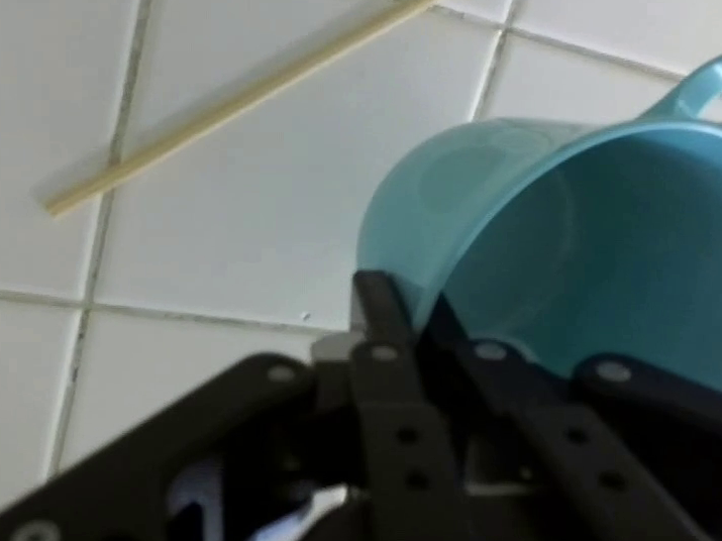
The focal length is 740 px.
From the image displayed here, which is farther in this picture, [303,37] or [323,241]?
[323,241]

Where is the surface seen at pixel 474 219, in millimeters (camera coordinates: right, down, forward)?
(21, -10, 145)

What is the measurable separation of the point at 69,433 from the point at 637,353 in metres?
0.174

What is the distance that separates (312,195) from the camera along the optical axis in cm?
24.0

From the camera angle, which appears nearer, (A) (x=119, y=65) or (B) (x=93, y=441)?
(A) (x=119, y=65)

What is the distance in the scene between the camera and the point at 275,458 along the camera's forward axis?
12.1 centimetres

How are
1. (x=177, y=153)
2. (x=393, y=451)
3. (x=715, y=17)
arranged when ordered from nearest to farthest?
1. (x=393, y=451)
2. (x=177, y=153)
3. (x=715, y=17)

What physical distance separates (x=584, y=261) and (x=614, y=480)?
130 millimetres

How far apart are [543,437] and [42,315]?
6.68 inches

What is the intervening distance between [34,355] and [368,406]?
15.6cm

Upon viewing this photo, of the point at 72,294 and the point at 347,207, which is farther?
the point at 347,207

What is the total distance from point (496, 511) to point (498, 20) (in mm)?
182

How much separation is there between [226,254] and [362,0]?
8.9 cm

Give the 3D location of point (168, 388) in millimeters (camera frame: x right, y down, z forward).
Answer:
(-65, 40, 246)

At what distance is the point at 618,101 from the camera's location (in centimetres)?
26.9

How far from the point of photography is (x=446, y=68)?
240 mm

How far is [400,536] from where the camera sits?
80mm

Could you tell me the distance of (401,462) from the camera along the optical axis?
0.311 feet

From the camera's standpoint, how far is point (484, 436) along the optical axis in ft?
0.388

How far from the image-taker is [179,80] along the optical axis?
0.209 m

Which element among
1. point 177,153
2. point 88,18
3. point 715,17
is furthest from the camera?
point 715,17

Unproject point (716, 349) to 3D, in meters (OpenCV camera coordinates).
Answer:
(0.083, 0.019, 0.190)

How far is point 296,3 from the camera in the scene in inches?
8.40
